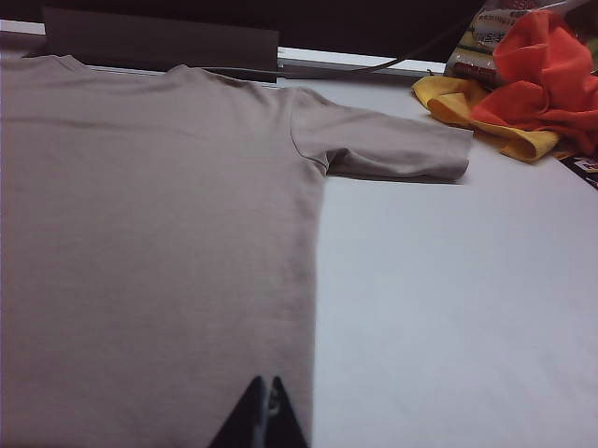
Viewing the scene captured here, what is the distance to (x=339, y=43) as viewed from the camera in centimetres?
73.7

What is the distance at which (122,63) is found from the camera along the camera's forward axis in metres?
0.659

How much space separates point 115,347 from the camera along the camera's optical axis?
24.4 centimetres

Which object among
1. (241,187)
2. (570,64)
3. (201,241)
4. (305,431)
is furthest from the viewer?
(570,64)

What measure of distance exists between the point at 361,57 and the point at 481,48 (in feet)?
0.662

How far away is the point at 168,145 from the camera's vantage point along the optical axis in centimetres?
44.8

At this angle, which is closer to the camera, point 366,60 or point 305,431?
point 305,431

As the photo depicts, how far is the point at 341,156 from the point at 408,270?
0.539 ft

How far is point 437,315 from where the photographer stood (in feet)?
0.963

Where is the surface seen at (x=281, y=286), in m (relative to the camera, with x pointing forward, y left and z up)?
(0.300, 0.016, -0.045)

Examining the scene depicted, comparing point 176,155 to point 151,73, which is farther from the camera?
point 151,73

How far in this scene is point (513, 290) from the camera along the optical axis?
0.325 metres

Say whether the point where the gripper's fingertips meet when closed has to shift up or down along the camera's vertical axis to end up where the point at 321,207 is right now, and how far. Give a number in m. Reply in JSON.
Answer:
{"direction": "up", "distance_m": 0.051}

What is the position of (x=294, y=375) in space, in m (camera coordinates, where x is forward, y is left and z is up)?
(0.242, 0.005, -0.087)

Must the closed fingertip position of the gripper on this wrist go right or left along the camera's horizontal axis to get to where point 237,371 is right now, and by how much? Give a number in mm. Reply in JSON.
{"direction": "left", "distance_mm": 29}

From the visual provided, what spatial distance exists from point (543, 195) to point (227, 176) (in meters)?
0.333

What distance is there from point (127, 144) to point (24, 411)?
11.55 inches

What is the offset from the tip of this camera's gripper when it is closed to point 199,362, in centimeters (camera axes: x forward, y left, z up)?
(14.6, 5.1, -4.2)

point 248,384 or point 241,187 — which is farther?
point 241,187

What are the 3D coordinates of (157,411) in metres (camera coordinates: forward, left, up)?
(0.217, 0.075, -0.096)

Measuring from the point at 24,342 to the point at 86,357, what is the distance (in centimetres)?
3.7

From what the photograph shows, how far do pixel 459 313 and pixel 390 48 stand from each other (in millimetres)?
588

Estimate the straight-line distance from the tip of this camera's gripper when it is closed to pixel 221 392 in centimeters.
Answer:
14.8

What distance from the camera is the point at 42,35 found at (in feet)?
2.355

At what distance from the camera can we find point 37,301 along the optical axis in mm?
264

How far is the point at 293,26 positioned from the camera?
71.4 cm

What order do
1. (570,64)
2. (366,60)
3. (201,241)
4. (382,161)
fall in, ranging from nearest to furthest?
(201,241) → (382,161) → (570,64) → (366,60)
